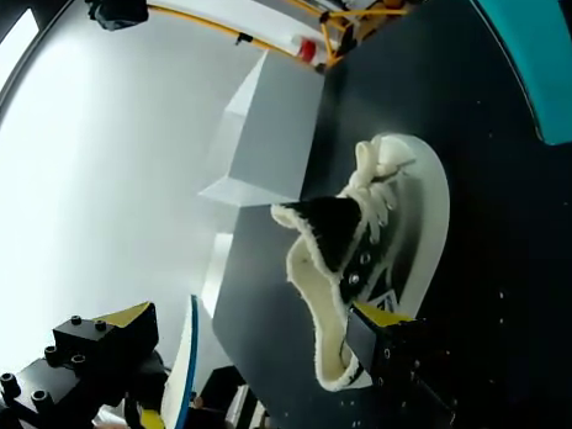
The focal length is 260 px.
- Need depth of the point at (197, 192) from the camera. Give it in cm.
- 154.6 centimetres.
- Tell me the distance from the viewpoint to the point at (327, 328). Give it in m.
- 0.244 metres.
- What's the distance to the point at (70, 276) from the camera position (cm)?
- 116.4 centimetres.
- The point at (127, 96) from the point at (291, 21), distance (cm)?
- 141.7 centimetres.
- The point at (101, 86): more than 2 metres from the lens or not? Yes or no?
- No.
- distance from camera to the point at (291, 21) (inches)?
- 67.8 inches.
